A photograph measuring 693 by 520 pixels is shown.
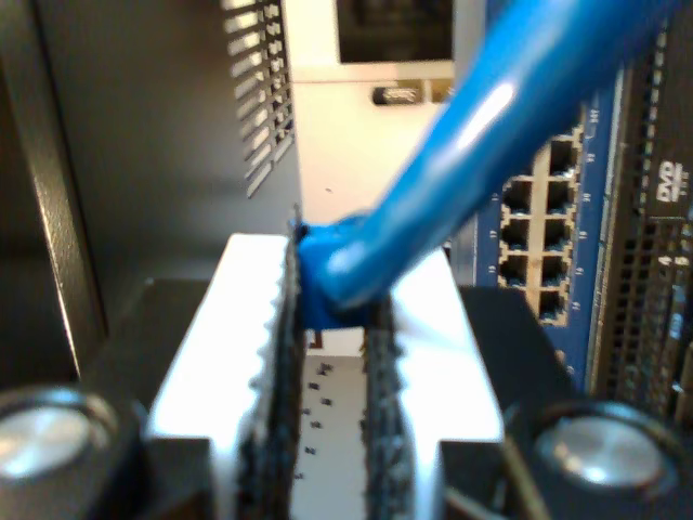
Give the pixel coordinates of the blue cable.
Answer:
[476, 152]

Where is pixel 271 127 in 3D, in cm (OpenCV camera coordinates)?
(-6.6, -10.4, 52.5)

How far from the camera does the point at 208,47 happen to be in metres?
0.398

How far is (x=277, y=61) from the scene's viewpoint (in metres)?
0.537

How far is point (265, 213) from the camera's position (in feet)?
1.713

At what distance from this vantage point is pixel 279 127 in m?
0.549

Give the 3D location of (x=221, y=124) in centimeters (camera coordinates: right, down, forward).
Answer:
(-8.5, -8.6, 42.3)

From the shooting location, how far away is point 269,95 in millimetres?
518

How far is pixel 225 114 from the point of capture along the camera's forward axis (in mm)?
429

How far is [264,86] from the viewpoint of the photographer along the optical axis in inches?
19.87

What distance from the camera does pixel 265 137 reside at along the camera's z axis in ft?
1.685

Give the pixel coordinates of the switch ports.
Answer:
(536,244)
